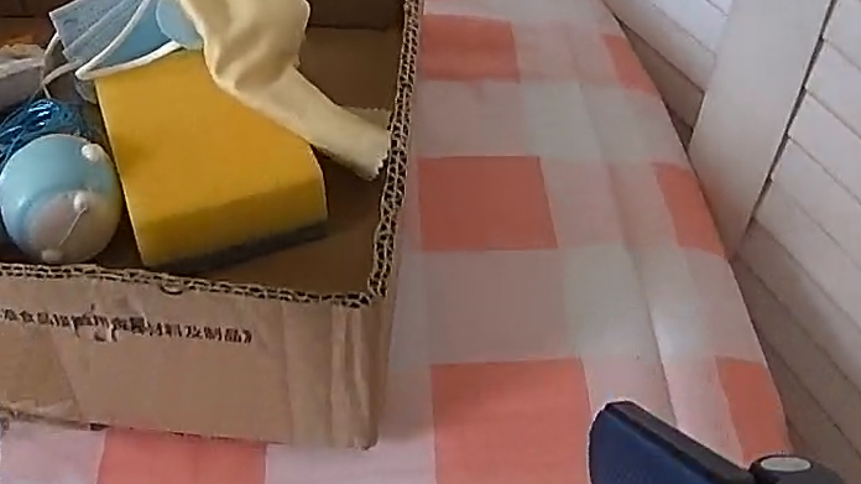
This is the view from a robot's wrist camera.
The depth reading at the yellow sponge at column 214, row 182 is 325 millimeters.
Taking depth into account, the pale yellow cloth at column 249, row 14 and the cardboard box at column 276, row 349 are 140 millimeters apart.
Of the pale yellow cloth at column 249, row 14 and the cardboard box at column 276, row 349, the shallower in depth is the cardboard box.
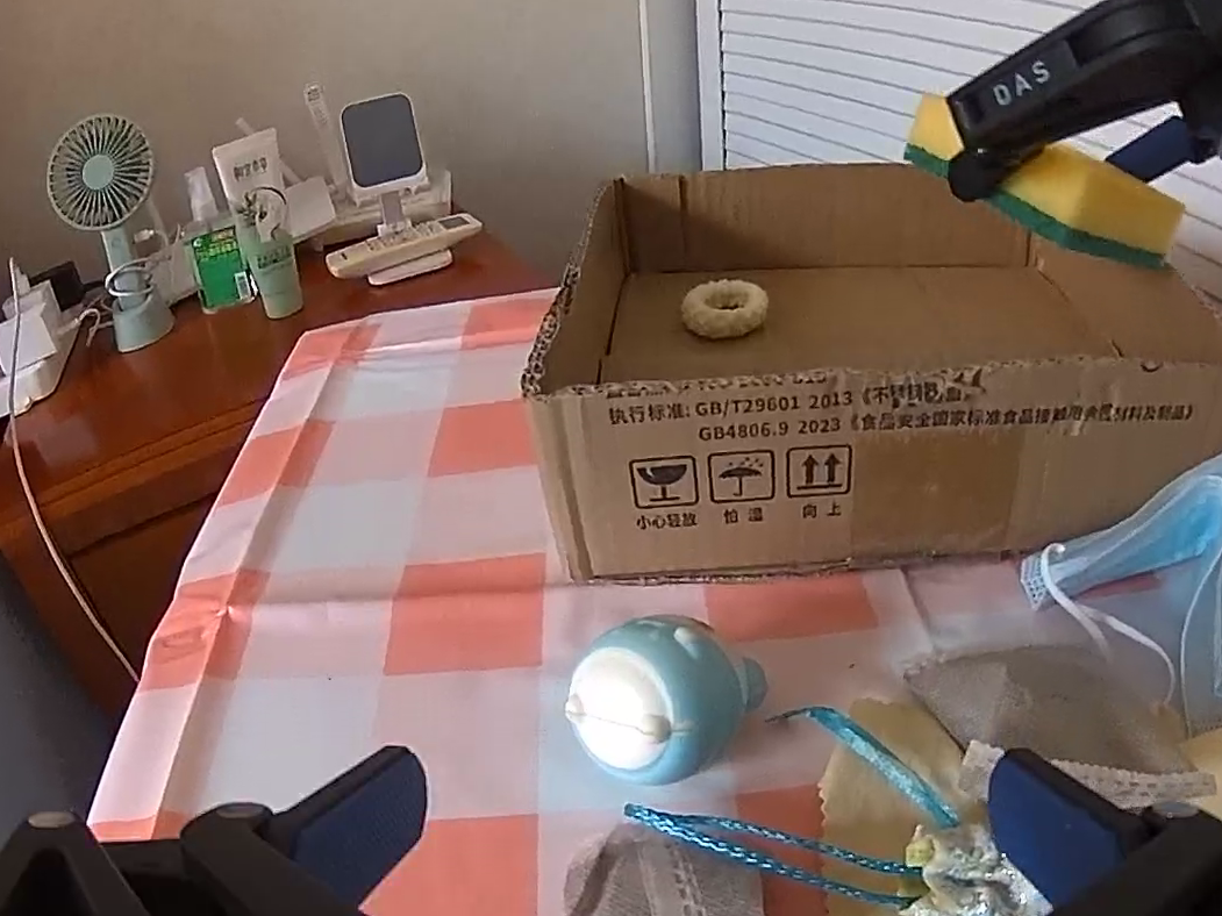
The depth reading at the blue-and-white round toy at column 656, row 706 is 213 millimeters.
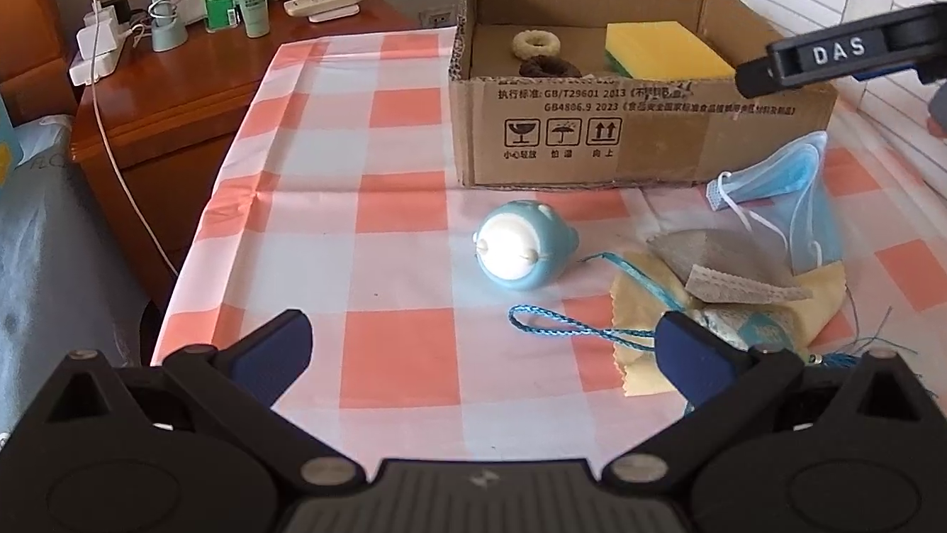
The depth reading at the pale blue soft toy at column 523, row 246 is 246 millimeters.
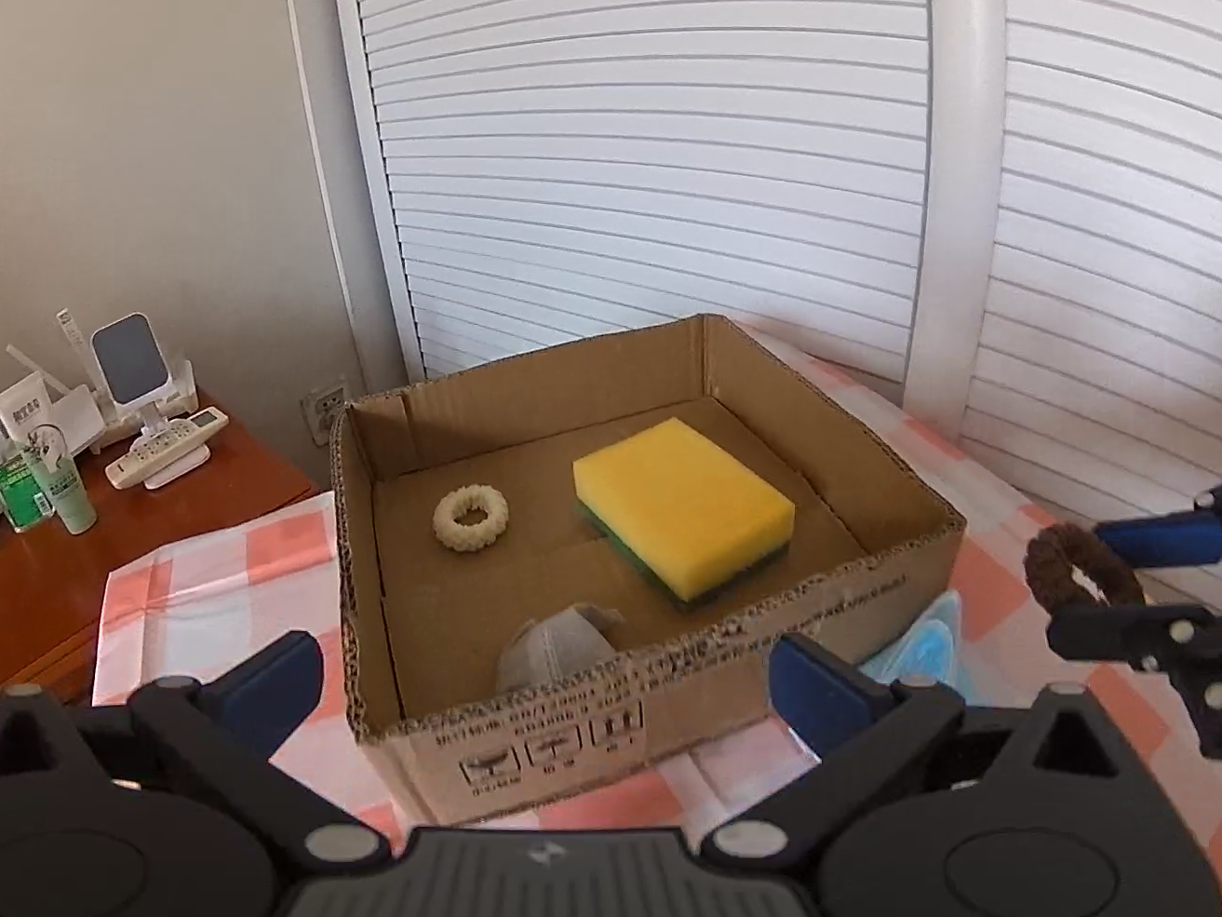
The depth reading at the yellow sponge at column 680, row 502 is 331 millimeters.
